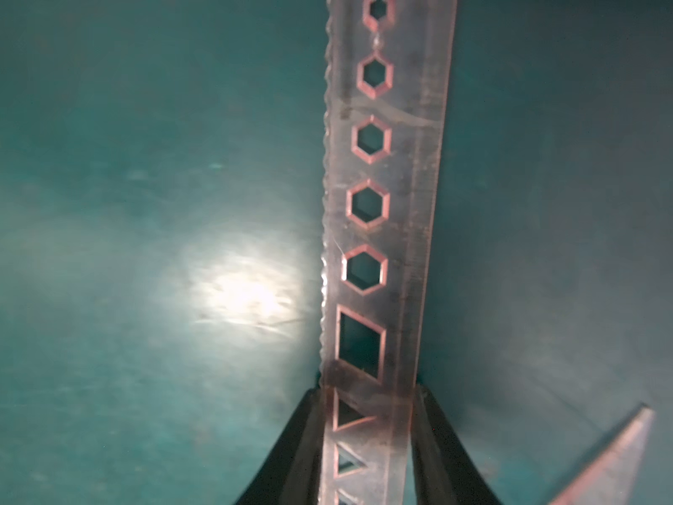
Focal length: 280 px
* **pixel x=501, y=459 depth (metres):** 0.102
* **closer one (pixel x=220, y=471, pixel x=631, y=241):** pixel x=631, y=241
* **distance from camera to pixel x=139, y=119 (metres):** 0.088
